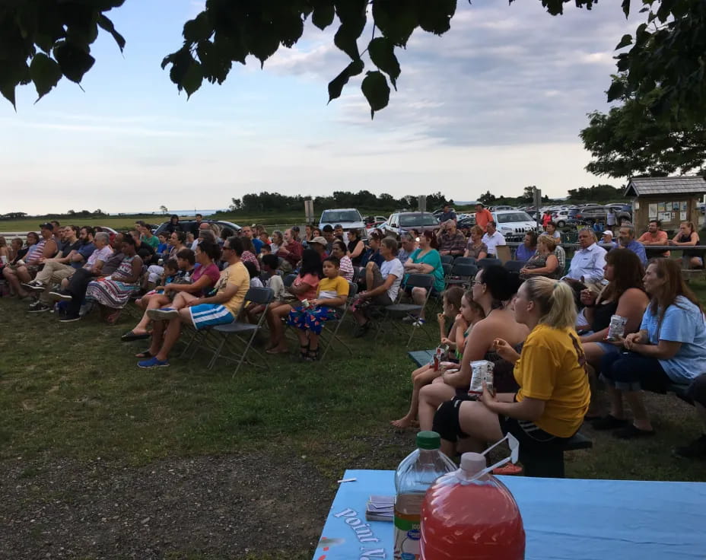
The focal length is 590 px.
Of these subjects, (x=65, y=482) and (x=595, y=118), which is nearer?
(x=65, y=482)

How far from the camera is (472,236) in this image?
11.0 m

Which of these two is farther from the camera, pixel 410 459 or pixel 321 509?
pixel 321 509

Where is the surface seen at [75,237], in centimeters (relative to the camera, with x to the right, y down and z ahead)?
(-577, -89, 1237)

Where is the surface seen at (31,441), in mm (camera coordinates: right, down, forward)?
(-2558, 1287, 4734)

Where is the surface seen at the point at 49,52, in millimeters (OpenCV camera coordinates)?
(-832, -624, 1628)

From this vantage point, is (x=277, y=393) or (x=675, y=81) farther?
(x=277, y=393)

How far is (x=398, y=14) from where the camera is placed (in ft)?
5.50

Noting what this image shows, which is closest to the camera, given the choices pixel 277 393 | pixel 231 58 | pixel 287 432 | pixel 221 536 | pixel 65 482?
pixel 231 58

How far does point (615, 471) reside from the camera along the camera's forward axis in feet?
12.7

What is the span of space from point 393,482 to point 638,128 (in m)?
3.32

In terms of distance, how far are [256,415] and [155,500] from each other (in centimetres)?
141

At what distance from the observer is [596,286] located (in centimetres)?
596

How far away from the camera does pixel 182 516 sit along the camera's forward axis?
11.5 feet

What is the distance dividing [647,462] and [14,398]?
5.66m

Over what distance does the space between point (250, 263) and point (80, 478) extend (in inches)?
193

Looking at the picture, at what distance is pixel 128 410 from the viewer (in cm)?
541

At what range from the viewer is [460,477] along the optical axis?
1.42 metres

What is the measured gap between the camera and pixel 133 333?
785cm

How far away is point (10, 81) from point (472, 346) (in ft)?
9.21

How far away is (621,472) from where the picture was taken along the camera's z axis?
3.85 m

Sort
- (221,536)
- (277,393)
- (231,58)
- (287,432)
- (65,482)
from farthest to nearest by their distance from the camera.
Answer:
(277,393) → (287,432) → (65,482) → (221,536) → (231,58)

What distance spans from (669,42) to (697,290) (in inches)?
342
